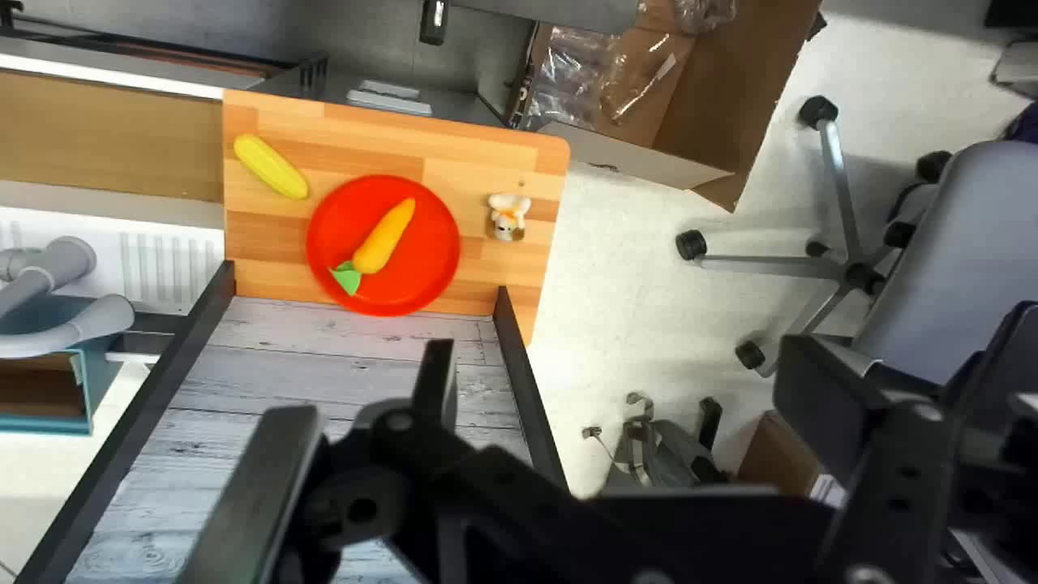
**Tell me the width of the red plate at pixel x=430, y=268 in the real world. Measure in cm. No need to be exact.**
18 cm

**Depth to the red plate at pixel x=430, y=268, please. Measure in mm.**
742 mm.

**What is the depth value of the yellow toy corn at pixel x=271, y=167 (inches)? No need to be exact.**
Its depth is about 26 in.

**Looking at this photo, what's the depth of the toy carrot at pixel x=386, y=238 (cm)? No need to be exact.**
Approximately 68 cm.

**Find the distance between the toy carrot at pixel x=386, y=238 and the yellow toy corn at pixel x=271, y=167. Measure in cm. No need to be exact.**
Close to 14 cm.

